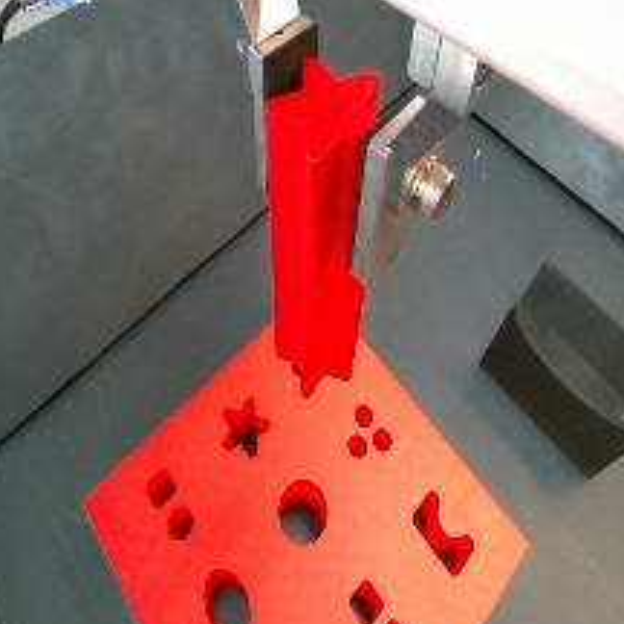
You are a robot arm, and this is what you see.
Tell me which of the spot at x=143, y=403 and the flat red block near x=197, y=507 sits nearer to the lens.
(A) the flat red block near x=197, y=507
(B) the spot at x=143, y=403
(A) the flat red block near x=197, y=507
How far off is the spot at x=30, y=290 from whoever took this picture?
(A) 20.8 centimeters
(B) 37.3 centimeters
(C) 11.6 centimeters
(B) 37.3 centimeters
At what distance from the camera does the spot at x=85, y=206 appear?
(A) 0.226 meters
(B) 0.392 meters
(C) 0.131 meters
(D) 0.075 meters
(B) 0.392 meters
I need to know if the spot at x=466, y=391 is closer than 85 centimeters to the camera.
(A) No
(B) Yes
(B) Yes
